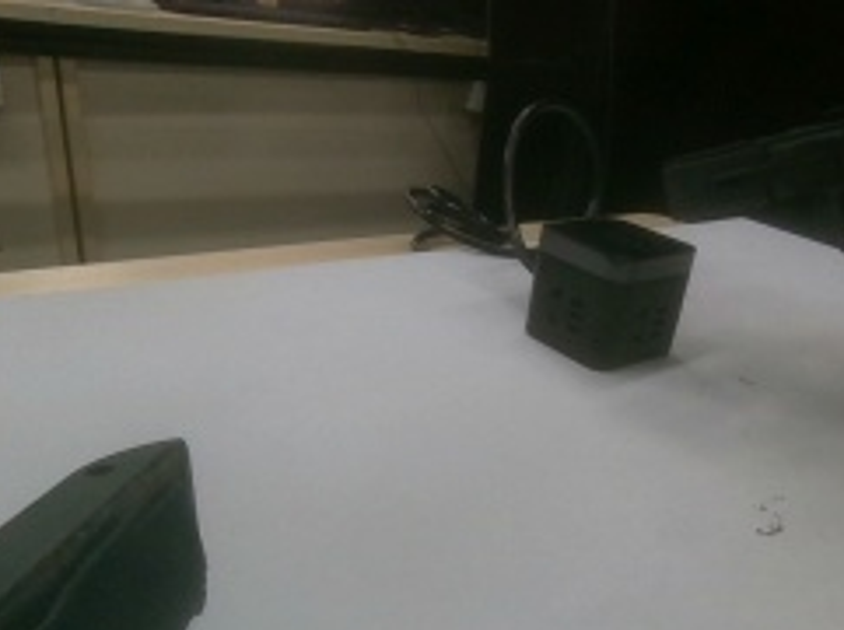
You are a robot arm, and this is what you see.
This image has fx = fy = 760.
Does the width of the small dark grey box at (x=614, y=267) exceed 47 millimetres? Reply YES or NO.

YES.

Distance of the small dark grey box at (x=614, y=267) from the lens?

I'd say 0.343 metres.

